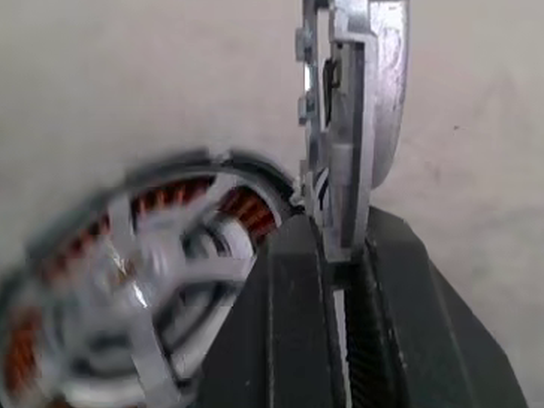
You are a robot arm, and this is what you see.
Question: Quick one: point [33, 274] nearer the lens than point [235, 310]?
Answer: no

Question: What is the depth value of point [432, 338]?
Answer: 65 mm

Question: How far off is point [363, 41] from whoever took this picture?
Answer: 74 mm

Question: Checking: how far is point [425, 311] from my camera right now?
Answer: 67 mm

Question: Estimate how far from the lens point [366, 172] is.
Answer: 75 mm

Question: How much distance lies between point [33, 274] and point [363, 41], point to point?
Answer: 125 mm

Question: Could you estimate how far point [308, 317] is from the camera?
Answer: 67 mm

